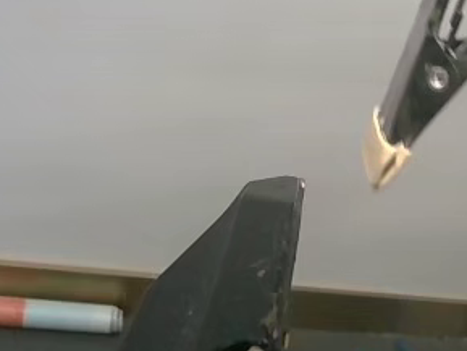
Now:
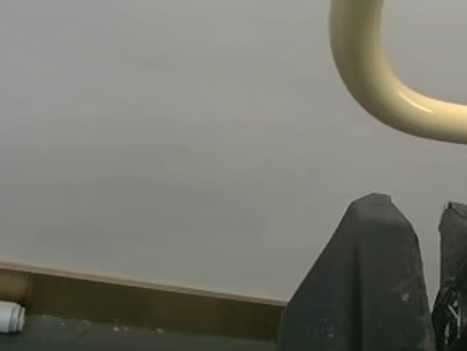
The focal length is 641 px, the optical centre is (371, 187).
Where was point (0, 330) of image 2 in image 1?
[103, 331]
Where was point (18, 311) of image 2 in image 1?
[117, 313]
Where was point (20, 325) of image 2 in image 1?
[119, 326]
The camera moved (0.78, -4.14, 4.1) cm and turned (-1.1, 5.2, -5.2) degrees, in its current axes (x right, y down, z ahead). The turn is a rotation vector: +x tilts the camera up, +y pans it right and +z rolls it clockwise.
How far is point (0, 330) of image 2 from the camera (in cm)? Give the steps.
Match in image 1: (103, 331)
Lens distortion: too large to triangulate
Depth by eye ≈ 85.3 cm
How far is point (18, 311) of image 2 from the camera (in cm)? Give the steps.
Match in image 1: (117, 313)
Lens distortion: too large to triangulate
Depth by eye ≈ 85.2 cm
